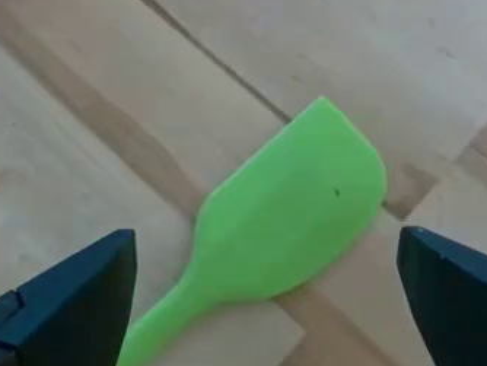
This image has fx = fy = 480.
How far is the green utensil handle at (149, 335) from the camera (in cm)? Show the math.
Real size ~ 1.1 cm
Edges: (137, 322), (162, 349)
Apparent size = sqrt((162 - 137)**2 + (349 - 322)**2) = 37 px
Distance = focal length * real size / apparent size = 480 * 1.1 / 37 = 14.3 cm
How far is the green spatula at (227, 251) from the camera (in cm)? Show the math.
Real size ~ 3.2 cm
Edges: (197, 217), (269, 298)
Apparent size = sqrt((269 - 197)**2 + (298 - 217)**2) = 108 px
Distance = focal length * real size / apparent size = 480 * 3.2 / 108 = 14.2 cm
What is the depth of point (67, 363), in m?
0.07
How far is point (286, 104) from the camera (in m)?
0.15
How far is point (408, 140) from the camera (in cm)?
14.7
